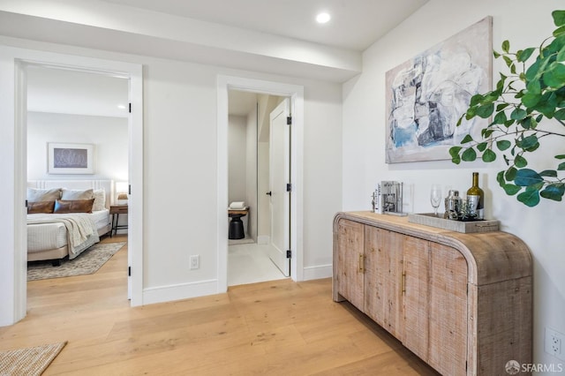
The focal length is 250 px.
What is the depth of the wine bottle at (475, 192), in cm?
146.6
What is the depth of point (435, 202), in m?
1.681
